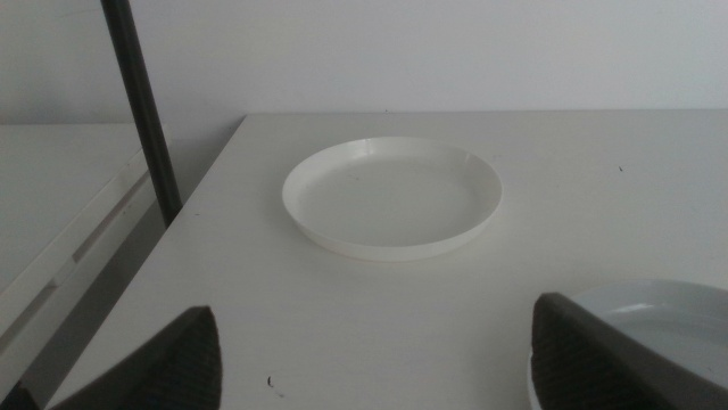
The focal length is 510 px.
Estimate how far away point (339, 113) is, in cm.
64.5
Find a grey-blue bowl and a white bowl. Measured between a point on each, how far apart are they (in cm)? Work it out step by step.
Grey-blue bowl: pixel (671, 325), depth ≈ 32.4 cm
White bowl: pixel (393, 196), depth ≈ 47.5 cm
Gap in the image plane ≈ 18.5 cm
Depth gap = 47.5 − 32.4 = 15.1 cm
Total distance = √(gap in the image plane² + depth gap²) = √(18.5² + 15.1²) = 23.9 cm
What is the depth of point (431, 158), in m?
0.529
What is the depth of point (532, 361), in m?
0.119
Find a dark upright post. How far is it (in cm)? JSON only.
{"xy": [143, 108], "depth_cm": 42.7}
